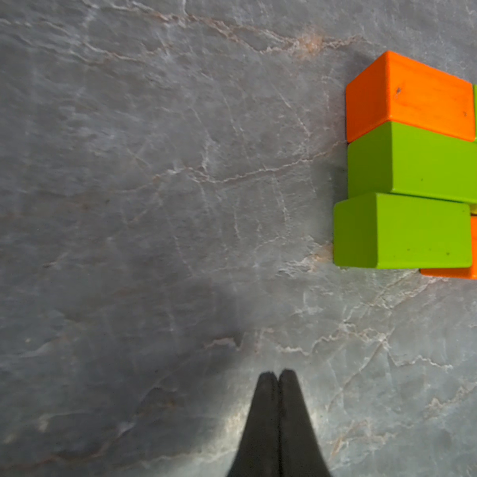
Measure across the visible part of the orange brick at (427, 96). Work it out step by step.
Real size ≈ 6.4 cm
Edge pixels: (345, 96), (473, 96)
Size in pixels = 473 - 345 = 128 px
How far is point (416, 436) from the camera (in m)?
0.149
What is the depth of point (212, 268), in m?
0.111
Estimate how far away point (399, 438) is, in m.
0.144
